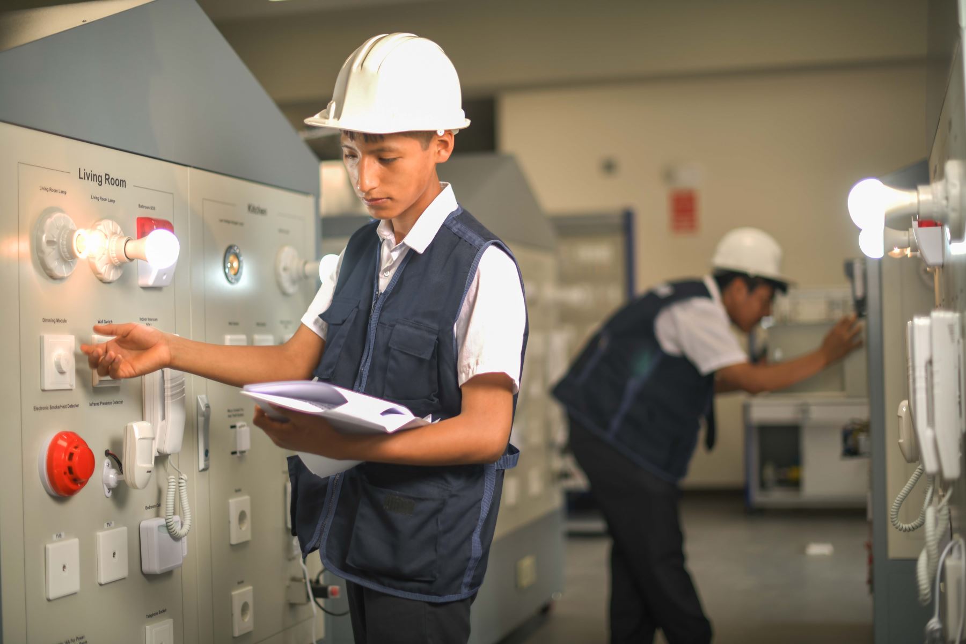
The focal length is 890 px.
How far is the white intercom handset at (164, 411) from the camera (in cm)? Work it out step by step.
Opposite edges: (164, 368), (164, 454)
Actual size ≈ 15.6 cm
Size in the image = 454 − 368 = 86 px
Distance from the camera = focal length × actual size ÷ size in the image = 890 × 15.6 ÷ 86 = 161.4 cm
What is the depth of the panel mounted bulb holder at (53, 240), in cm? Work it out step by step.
Opposite edges: (54, 209), (56, 279)
Actual size ≈ 11.0 cm
Size in the image = √((56 − 54)² + (279 − 209)²) = 70 px
Distance from the camera = focal length × actual size ÷ size in the image = 890 × 11.0 ÷ 70 = 139.9 cm
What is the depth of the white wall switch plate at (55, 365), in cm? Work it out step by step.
Opposite edges: (57, 334), (57, 390)
Actual size ≈ 8.7 cm
Size in the image = 390 − 334 = 56 px
Distance from the camera = focal length × actual size ÷ size in the image = 890 × 8.7 ÷ 56 = 138.3 cm
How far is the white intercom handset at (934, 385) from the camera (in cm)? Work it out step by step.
Opposite edges: (938, 310), (944, 479)
Actual size ≈ 22.4 cm
Size in the image = √((944 − 938)² + (479 − 310)²) = 169 px
Distance from the camera = focal length × actual size ÷ size in the image = 890 × 22.4 ÷ 169 = 118.0 cm
